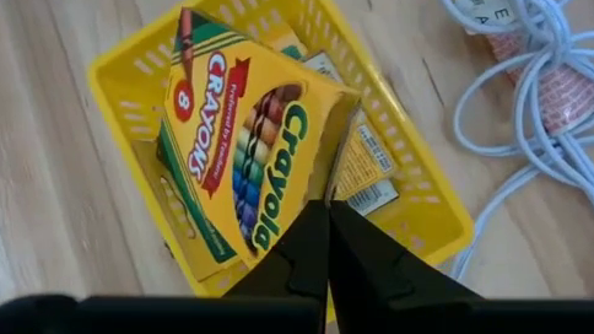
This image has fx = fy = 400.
The 3D distance between the yellow slotted plastic tray at (130, 77) and the yellow Crayola crayon box at (246, 146) comes to 3.8 inches.
From the lens, the yellow slotted plastic tray at (130, 77) is about 7.6 inches away.
Along the camera's viewing axis, point (169, 103) is 6.6 inches out.
The camera depth at the yellow Crayola crayon box at (246, 146) is 5.2 inches.
Depth-wise, of point (328, 211) and point (167, 156), the nearer is point (328, 211).
Comparing how far point (313, 36) and point (227, 173) are from the camera, the farther is point (313, 36).
Relative to the camera, point (87, 91) sits at a depth of 9.5 inches.
From the lens, point (271, 30) is about 8.3 inches away.
